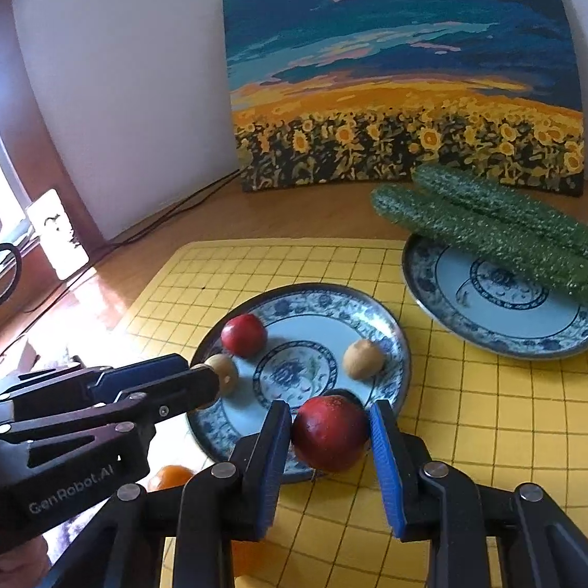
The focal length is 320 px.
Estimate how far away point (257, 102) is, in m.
0.36
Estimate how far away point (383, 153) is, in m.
0.36
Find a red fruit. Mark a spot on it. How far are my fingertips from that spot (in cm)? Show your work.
Where the fingertips would meet: pixel (334, 414), depth ≈ 12.9 cm
Red fruit: pixel (330, 433), depth ≈ 11.3 cm
Forward = object depth - fingertip depth = 11.3 - 12.9 = -1.6 cm
Right of the fingertips ≈ -0.2 cm
Down from the fingertips ≈ 0.3 cm
Distance = √(forward² + right² + down²) = √((-1.6)² + (-0.2)² + 0.3²) = 1.6 cm
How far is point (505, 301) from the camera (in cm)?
21.1
